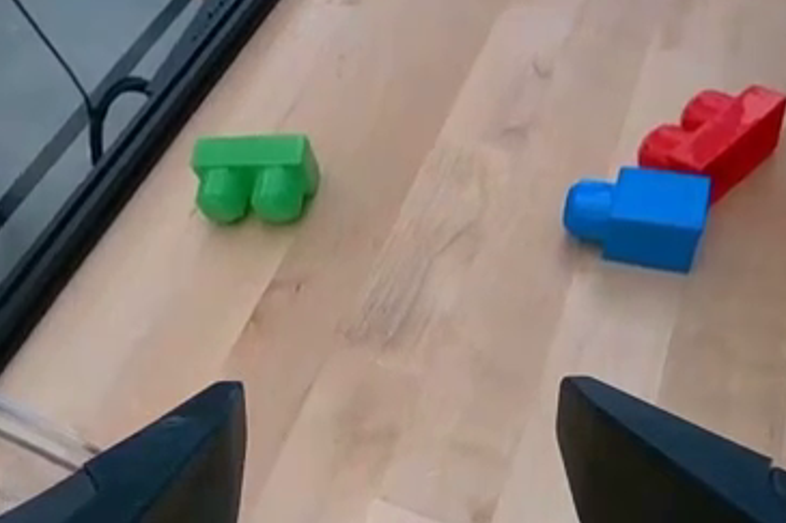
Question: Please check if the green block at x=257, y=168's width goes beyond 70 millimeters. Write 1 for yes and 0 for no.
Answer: 0

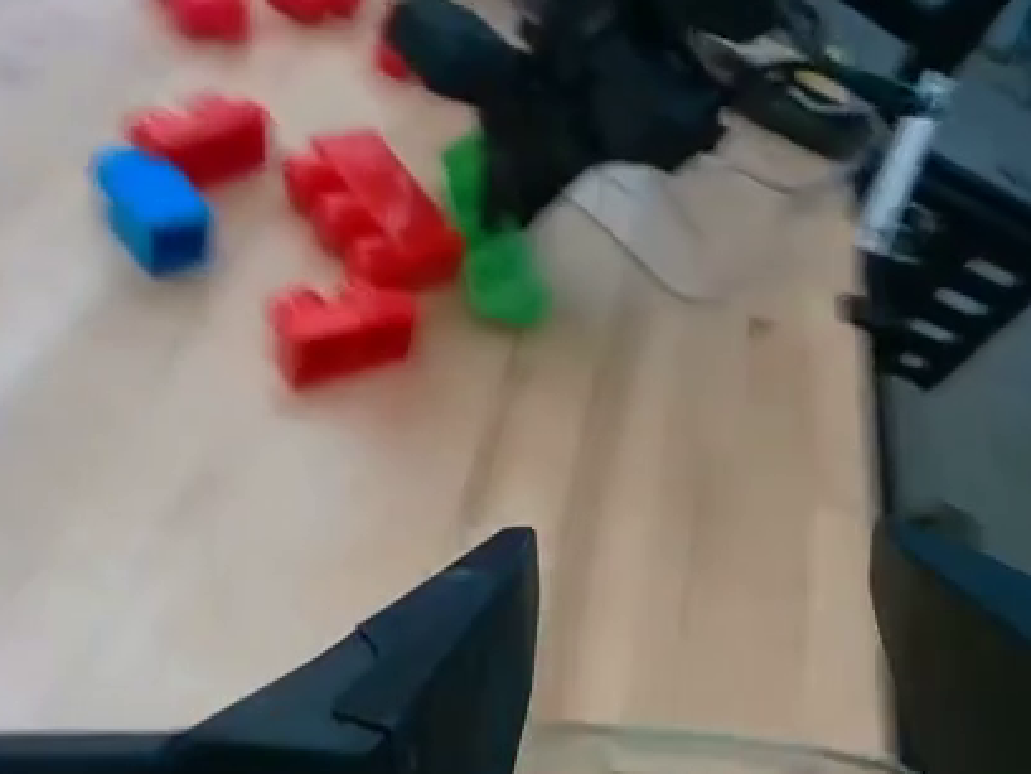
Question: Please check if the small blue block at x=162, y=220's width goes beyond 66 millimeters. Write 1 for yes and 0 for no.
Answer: 0

